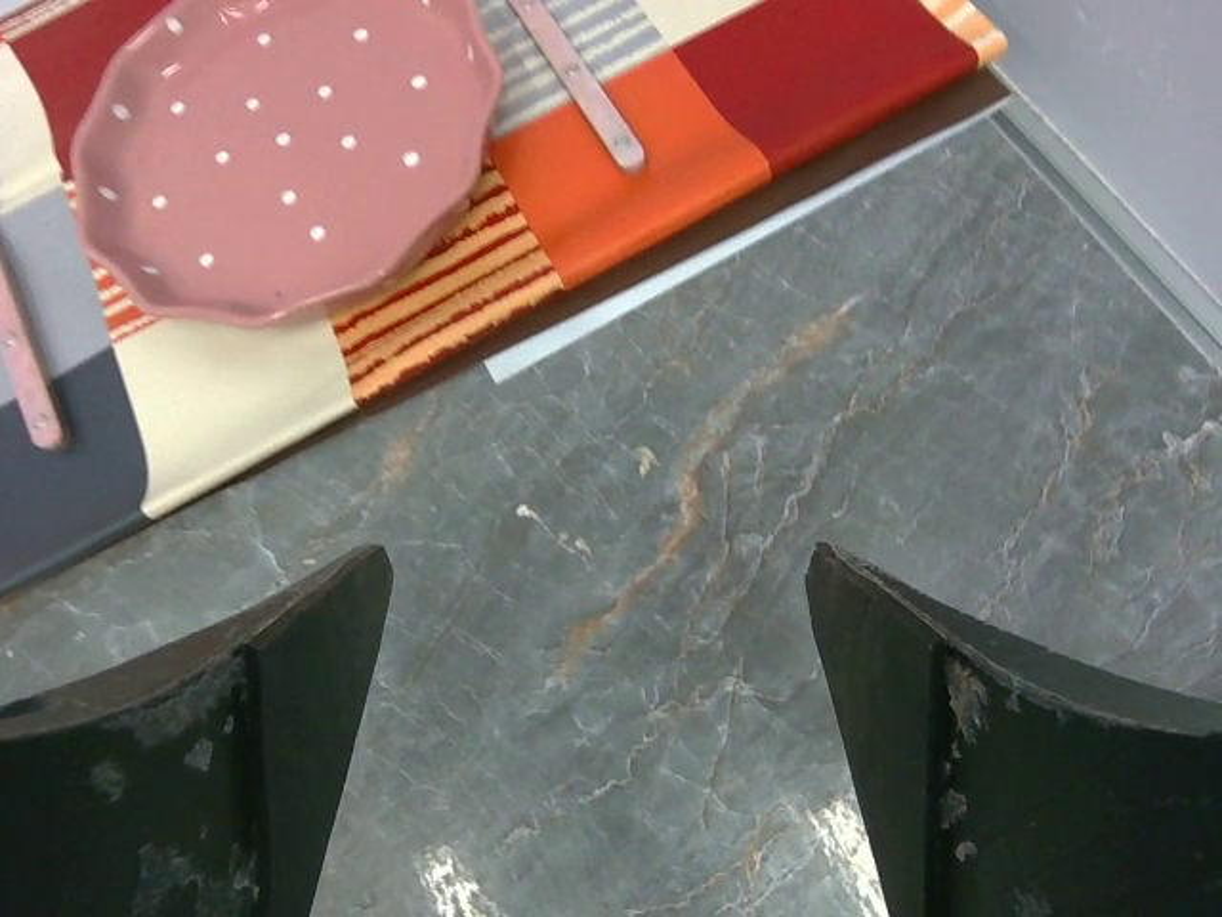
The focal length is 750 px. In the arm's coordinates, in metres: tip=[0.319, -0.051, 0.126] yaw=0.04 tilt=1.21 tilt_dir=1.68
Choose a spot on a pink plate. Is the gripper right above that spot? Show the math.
Pink plate: pixel (287, 144)
Spot straight below the gripper: (658, 629)
Error right in the image: about -0.158 m
Error up in the image: about 0.213 m
Image right, in the arm's axes = (cos(yaw), sin(yaw)) = (cos(0.04), sin(0.04)) = (0.999, 0.040)
Image up, in the arm's axes = (-sin(yaw), cos(yaw)) = (-0.040, 0.999)
Move = error right * image right + error up * image up = -0.158 * (0.999, 0.040) + 0.213 * (-0.040, 0.999) = (-0.166, 0.206) m
Goal = tip + move = (0.319, -0.051) + (-0.166, 0.206) = (0.153, 0.155) m
Distance to move = sqrt((-0.166)^2 + 0.206^2) = 0.265 m
Lined up (within 0.02 m)? 0.265 >= 0.02, so no
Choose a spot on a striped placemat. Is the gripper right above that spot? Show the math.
Striped placemat: pixel (631, 191)
Spot straight below the gripper: (658, 629)
Error right in the image: about -0.005 m
Error up in the image: about 0.172 m
Image right, in the arm's axes = (cos(yaw), sin(yaw)) = (cos(0.04), sin(0.04)) = (0.999, 0.040)
Image up, in the arm's axes = (-sin(yaw), cos(yaw)) = (-0.040, 0.999)
Move = error right * image right + error up * image up = -0.005 * (0.999, 0.040) + 0.172 * (-0.040, 0.999) = (-0.012, 0.172) m
Goal = tip + move = (0.319, -0.051) + (-0.012, 0.172) = (0.307, 0.121) m
Distance to move = sqrt((-0.012)^2 + 0.172^2) = 0.172 m
Lined up (within 0.02 m)? 0.172 >= 0.02, so no
